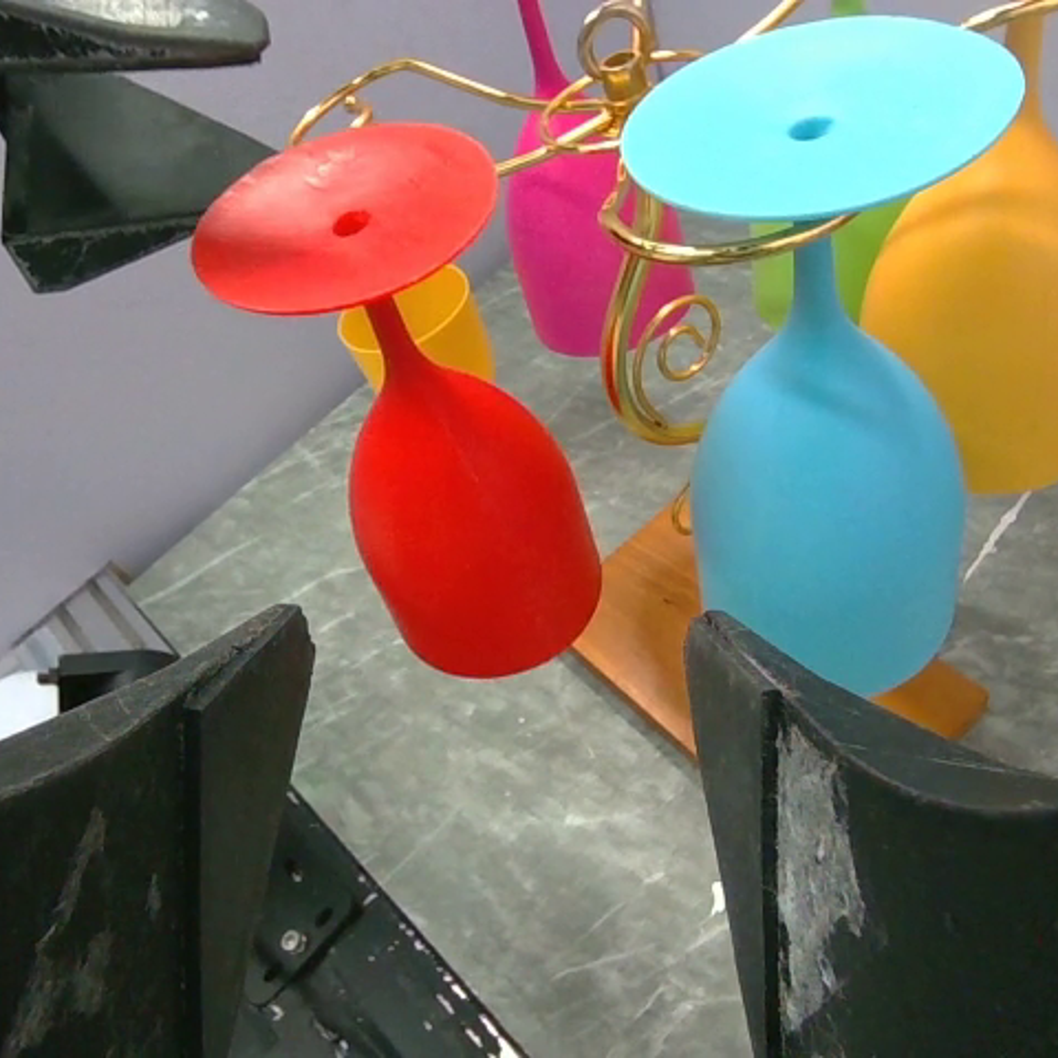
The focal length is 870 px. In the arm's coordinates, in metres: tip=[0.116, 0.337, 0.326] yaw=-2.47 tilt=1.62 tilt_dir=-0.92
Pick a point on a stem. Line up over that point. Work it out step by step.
Stem: pixel (549, 67)
Going straight down, the gripper lands at: (756, 1029)
Gap right in the image ≈ 0.005 m (measured in the arm's xy plane; from this camera angle, the point appears left of the landing spot)
Gap up in the image ≈ 0.288 m
Image right, in the arm's axes = (cos(yaw), sin(yaw)) = (cos(-2.47), sin(-2.47)) = (-0.783, -0.622)
Image up, in the arm's axes = (-sin(yaw), cos(yaw)) = (0.622, -0.783)
Move = gap right × image right + gap up × image up = 0.005 × (-0.783, -0.622) + 0.288 × (0.622, -0.783) = (0.175, -0.229) m
Goal = tip + move = (0.116, 0.337) + (0.175, -0.229) = (0.291, 0.108) m
Distance to move = √(0.175² + (-0.229)²) = 0.288 m
Lined up before moving (within 0.02 m)? 0.288 ≥ 0.02, so no
